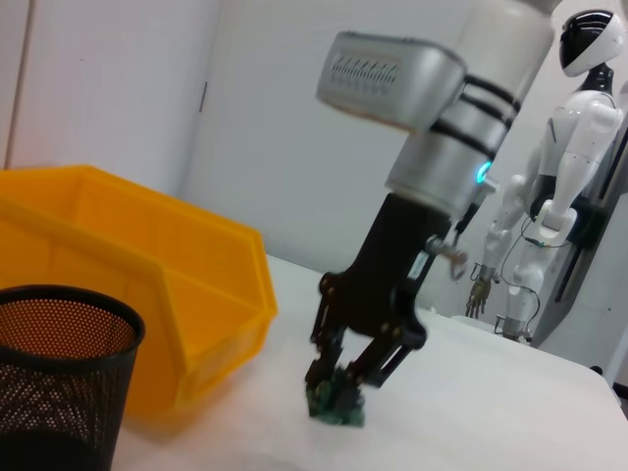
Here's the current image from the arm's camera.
Question: Pixel (123, 225) — depth?
Answer: 21.1 inches

Question: Pixel (198, 18) — depth?
Answer: 30.0 inches

Question: Pixel (87, 319) — depth?
Answer: 13.7 inches

Question: Pixel (90, 414) — depth?
Answer: 11.7 inches

Question: Pixel (343, 207) — depth?
Answer: 33.0 inches

Question: Pixel (469, 427) — depth?
Answer: 20.9 inches

Question: Is the separation between pixel (79, 447) and the camera under 6.5 inches? Return a boolean.
Answer: False

